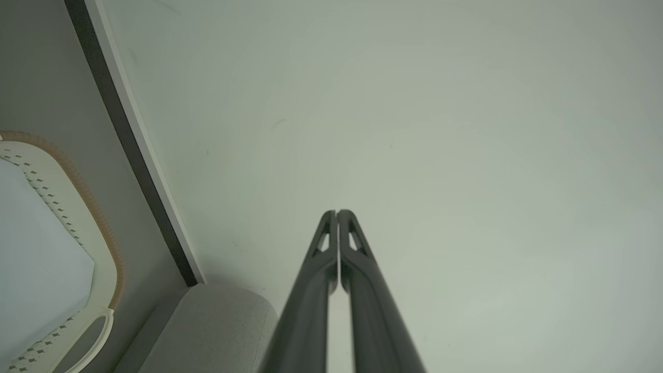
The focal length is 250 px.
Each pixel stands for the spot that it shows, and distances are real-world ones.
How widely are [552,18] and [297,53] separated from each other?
45.2 centimetres

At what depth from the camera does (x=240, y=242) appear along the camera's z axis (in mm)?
727

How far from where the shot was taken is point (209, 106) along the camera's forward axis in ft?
1.716

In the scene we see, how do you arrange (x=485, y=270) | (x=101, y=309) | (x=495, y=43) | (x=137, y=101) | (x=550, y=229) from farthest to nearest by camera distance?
(x=485, y=270) > (x=550, y=229) > (x=137, y=101) > (x=495, y=43) > (x=101, y=309)

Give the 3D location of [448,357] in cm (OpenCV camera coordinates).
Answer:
(48.8, 66.7, 103.0)

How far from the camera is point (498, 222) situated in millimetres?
649

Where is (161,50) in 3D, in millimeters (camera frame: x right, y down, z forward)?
(-325, -281, 467)

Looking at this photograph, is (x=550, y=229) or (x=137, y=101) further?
(x=550, y=229)

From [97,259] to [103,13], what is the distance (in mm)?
439

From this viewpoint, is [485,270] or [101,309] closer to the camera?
[101,309]

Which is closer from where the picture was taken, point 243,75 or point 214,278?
point 243,75

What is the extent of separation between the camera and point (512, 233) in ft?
2.170

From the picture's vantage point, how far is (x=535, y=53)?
0.443m

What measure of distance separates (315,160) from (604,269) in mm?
915

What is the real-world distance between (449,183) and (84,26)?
810mm

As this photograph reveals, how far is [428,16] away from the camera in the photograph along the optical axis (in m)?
0.427

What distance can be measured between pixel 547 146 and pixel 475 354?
0.899 metres

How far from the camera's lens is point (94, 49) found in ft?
1.502

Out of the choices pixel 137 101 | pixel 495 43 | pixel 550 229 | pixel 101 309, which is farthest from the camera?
pixel 550 229

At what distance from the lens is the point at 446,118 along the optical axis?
0.519 metres

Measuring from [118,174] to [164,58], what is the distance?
28.5cm

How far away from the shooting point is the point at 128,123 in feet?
1.758

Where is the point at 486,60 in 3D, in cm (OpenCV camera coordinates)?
(28.6, -25.5, 45.7)
